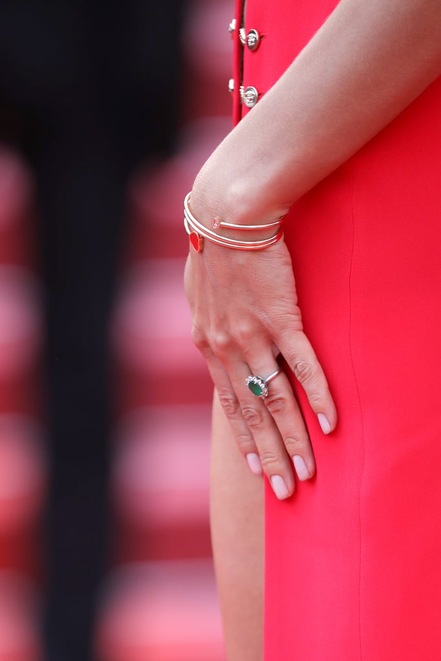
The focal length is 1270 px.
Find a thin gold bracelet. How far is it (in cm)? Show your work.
Position in the image: (215, 238)
Edge pixels: (184, 224), (276, 242)
Span in pixels = √((276 − 184)² + (242 − 224)²) = 94 px
True span ≈ 6.0 cm
Distance from the camera = focal length × true span ÷ span in pixels = 1270 × 6.0 ÷ 94 = 81.1 cm
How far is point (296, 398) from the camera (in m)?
0.83
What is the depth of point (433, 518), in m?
0.79
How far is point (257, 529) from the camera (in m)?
0.94
